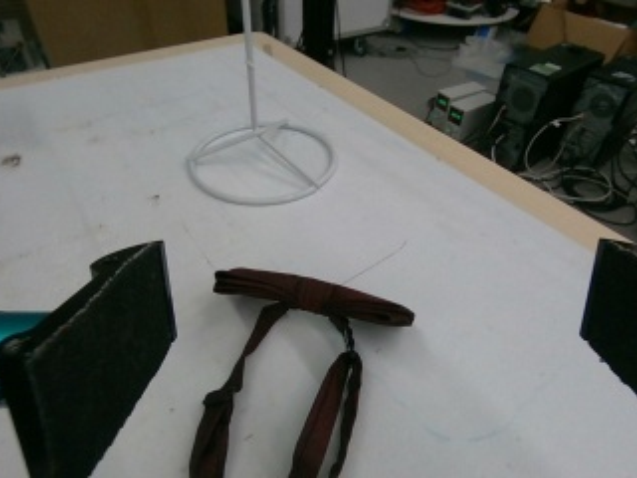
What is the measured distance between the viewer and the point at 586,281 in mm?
301

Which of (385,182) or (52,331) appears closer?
(52,331)

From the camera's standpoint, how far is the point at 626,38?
186.5 cm

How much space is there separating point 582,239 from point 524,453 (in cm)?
21.7

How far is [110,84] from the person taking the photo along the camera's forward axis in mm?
532

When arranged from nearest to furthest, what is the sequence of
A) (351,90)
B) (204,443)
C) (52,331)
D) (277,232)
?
1. (52,331)
2. (204,443)
3. (277,232)
4. (351,90)

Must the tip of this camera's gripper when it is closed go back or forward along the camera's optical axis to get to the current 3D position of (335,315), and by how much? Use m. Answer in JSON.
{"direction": "forward", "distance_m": 0.149}

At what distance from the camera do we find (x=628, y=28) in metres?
1.857

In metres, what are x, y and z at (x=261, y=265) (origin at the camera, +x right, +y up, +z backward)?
(-0.040, -0.019, -0.310)

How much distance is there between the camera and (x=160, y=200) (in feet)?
1.201

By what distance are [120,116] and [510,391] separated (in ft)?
1.488

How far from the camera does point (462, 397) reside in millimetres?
238

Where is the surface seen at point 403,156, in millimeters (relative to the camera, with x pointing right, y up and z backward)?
(83, 81, -420)

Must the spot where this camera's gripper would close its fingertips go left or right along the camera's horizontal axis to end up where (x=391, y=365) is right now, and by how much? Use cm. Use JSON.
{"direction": "right", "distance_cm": 3.1}

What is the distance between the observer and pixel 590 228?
37.5 centimetres

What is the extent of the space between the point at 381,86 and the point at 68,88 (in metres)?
1.759

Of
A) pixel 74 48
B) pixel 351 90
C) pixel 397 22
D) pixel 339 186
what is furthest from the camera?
pixel 397 22

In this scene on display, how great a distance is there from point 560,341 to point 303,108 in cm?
35.4

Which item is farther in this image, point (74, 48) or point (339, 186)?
point (74, 48)

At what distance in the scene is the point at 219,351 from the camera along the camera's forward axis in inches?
10.20

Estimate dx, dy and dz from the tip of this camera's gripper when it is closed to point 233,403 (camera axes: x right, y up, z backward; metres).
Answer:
(-0.057, -0.082, -0.121)

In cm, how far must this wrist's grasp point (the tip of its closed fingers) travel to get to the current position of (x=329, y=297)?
14.5

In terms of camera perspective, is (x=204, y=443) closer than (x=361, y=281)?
Yes

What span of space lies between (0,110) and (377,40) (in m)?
2.408

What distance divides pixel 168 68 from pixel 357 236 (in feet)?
1.302

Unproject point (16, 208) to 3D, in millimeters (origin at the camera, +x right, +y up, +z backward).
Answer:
(-245, 25, -356)

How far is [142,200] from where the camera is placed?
366 millimetres
